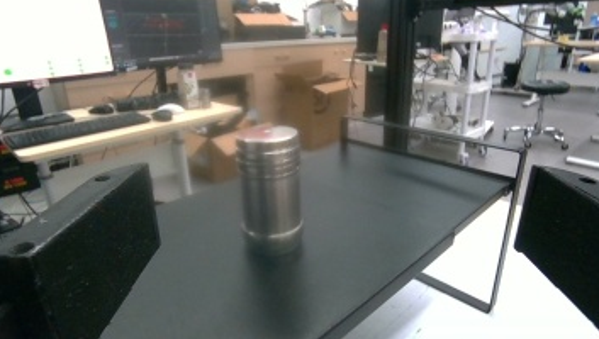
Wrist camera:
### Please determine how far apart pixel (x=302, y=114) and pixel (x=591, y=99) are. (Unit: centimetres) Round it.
About 382 cm.

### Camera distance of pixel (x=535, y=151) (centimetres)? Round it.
About 273 cm.

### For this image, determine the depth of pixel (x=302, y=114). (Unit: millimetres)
About 2838 mm.

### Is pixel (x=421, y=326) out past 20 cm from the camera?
Yes.

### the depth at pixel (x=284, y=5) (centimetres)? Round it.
About 336 cm.

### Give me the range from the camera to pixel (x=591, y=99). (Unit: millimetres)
About 4367 mm.

